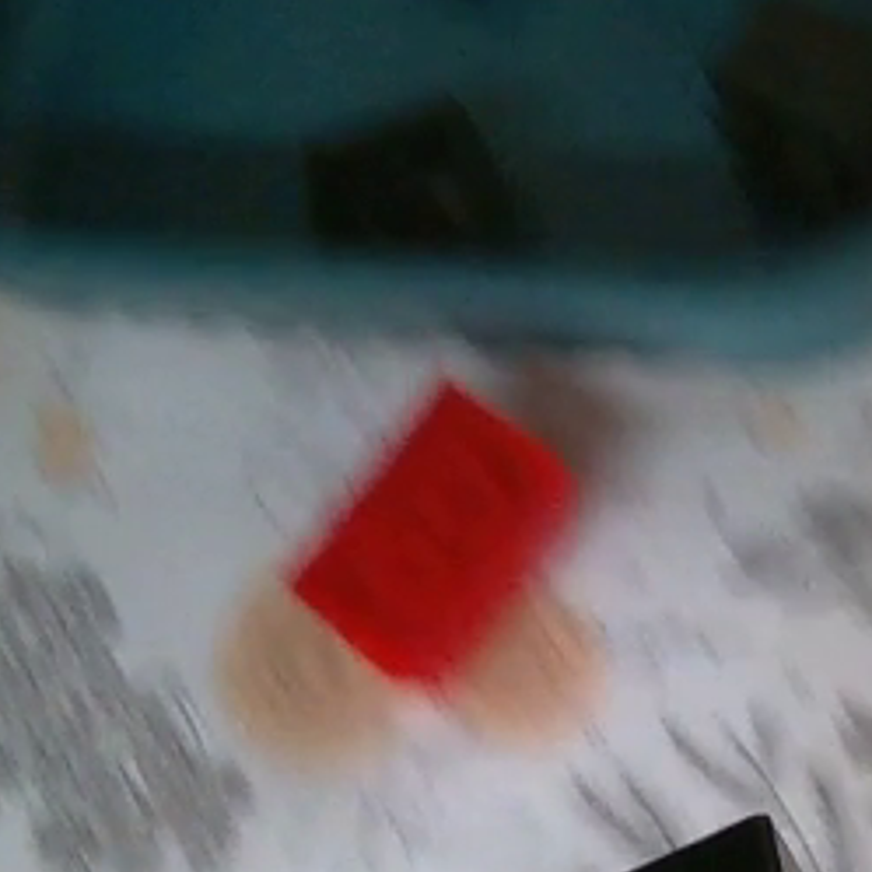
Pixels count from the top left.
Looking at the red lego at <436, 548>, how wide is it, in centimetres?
4.7
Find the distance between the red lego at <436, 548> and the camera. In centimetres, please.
23.7
